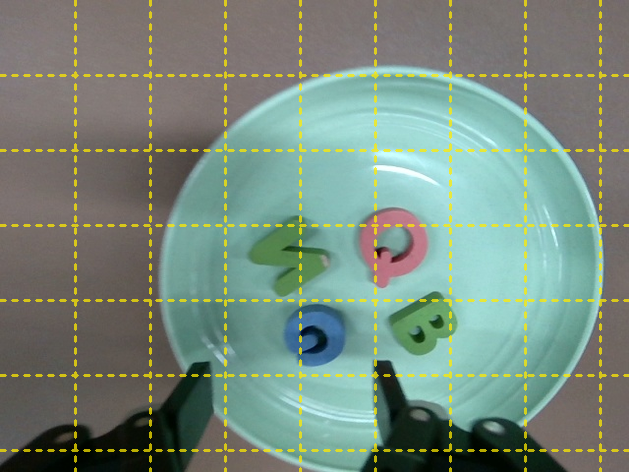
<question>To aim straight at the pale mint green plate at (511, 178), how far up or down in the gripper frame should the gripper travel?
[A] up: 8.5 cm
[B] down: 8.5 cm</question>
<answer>A</answer>
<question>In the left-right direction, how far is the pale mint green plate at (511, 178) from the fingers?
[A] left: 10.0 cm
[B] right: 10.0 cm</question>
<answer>B</answer>
